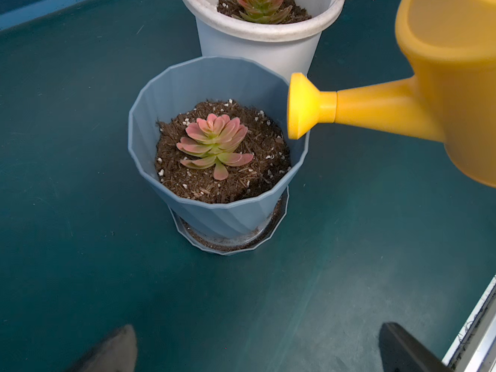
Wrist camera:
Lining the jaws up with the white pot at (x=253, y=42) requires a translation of 0.5 centimetres to the left and 9.1 centimetres up.
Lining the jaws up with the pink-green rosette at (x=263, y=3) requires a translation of 0.5 centimetres to the right and 12.6 centimetres up.
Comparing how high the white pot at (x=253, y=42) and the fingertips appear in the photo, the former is higher.
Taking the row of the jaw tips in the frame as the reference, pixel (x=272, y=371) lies below it.
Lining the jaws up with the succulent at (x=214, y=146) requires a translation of 3.7 centimetres to the left and 1.8 centimetres up.
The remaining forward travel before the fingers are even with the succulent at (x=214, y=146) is 13.9 centimetres.
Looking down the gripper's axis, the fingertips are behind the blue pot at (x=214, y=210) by 7.9 centimetres.
